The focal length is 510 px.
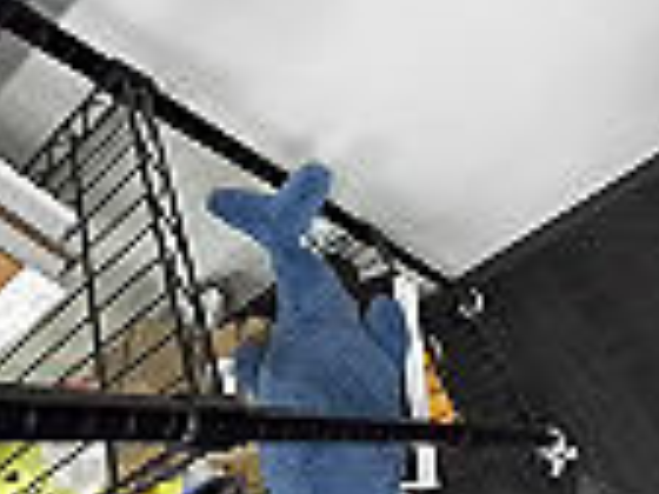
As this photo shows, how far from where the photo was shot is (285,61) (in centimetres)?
55.7

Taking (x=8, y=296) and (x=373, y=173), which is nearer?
(x=8, y=296)

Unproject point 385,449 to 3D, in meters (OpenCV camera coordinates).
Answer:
(0.058, 0.211, 0.529)

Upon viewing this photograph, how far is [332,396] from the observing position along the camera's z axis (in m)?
0.539

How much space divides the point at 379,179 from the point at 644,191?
0.721m

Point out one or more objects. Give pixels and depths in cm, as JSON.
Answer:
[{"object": "blue plush shark", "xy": [314, 361], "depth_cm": 55.7}]

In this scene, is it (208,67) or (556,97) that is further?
(556,97)

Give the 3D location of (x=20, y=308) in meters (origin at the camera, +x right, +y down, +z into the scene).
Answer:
(-0.245, 0.049, 0.408)

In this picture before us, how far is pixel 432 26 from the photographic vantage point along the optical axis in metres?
0.582

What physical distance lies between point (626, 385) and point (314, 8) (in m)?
0.966

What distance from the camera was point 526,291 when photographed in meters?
1.188

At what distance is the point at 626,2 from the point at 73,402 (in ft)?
2.518

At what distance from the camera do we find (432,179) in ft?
2.647

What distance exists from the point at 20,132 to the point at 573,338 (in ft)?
3.571

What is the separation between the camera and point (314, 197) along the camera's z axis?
1.933 ft

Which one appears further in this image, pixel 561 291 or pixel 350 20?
pixel 561 291

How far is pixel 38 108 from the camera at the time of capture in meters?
0.517

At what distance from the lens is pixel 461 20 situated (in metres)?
0.590
